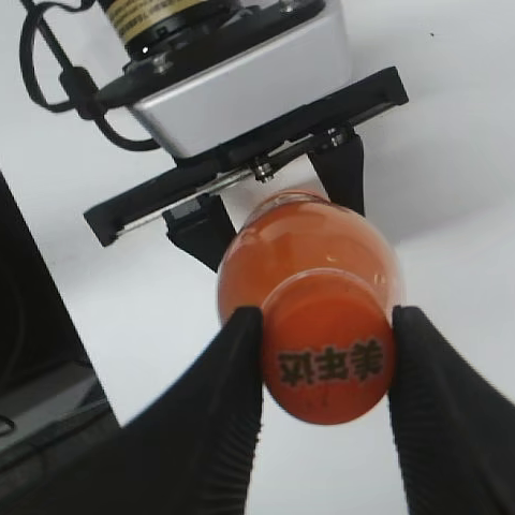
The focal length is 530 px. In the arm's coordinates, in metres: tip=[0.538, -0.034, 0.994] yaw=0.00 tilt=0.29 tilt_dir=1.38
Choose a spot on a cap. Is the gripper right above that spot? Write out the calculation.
Cap: at (326, 364)
Where the gripper would land: (329, 348)
Gap right in the image ~ -0.001 m
Gap up in the image ~ 0.001 m
Image right, in the arm's axes = (cos(yaw), sin(yaw)) = (cos(0.00), sin(0.00)) = (1.000, 0.000)
Image up, in the arm's axes = (-sin(yaw), cos(yaw)) = (0.000, 1.000)
Move = gap right * image right + gap up * image up = -0.001 * (1.000, 0.000) + 0.001 * (0.000, 1.000) = (-0.001, 0.001) m
Target = tip + move = (0.538, -0.034) + (-0.001, 0.001) = (0.537, -0.033) m
Distance to move = sqrt((-0.001)**2 + 0.001**2) = 0.001 m
Lined up (within 0.02 m)? 0.001 < 0.02, so yes
